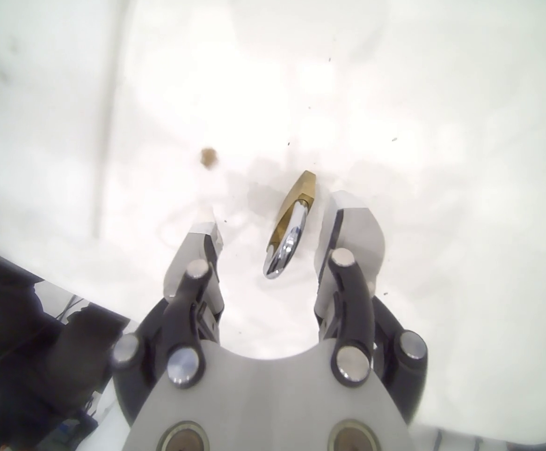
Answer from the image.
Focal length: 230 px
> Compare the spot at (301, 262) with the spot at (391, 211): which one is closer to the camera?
the spot at (391, 211)
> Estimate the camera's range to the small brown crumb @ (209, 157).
roughly 5.6 inches
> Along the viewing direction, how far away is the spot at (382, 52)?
roughly 3.8 inches
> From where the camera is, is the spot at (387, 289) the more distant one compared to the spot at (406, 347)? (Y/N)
Y
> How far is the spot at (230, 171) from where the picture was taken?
roughly 5.7 inches
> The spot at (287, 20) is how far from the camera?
roughly 3.8 inches
